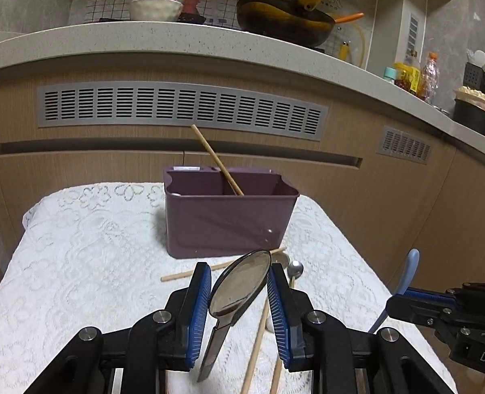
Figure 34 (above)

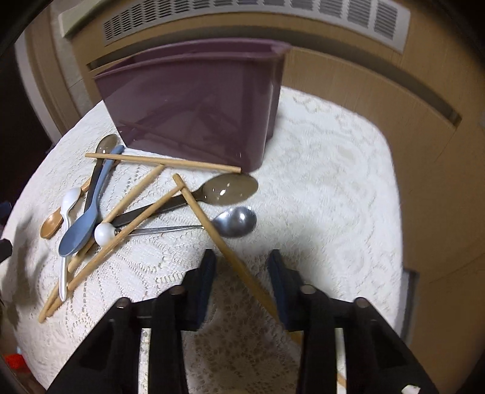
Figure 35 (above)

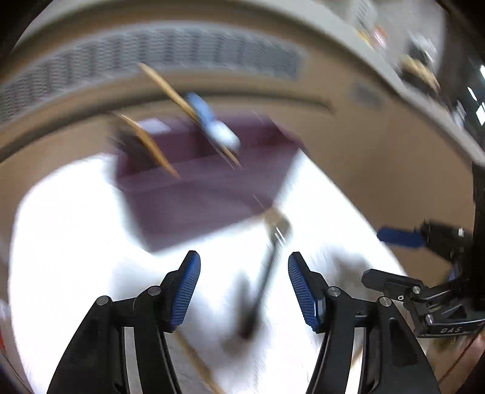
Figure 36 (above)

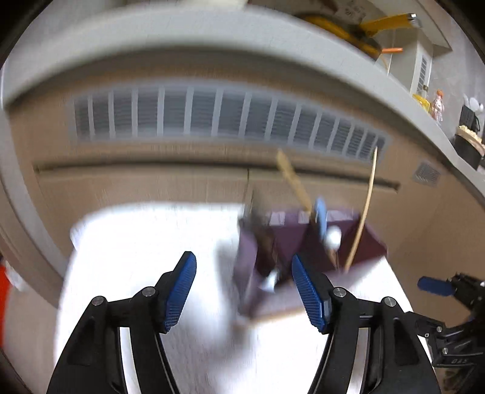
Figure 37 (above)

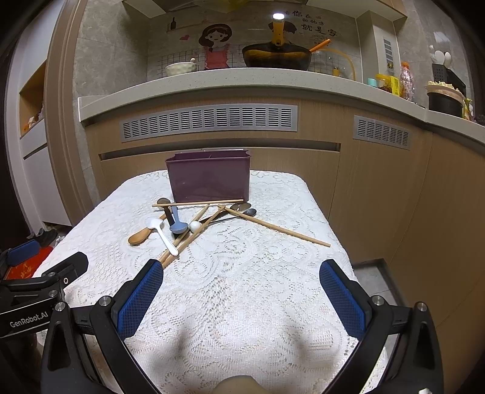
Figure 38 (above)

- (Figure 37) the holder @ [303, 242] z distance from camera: 219 mm.
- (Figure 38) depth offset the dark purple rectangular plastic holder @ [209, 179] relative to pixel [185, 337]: 239 mm.
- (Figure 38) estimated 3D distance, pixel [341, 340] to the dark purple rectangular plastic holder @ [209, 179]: 374 mm.
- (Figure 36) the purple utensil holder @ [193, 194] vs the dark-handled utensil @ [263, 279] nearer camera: The purple utensil holder.
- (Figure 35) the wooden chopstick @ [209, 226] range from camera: 134 mm.
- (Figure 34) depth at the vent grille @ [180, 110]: 423 mm.
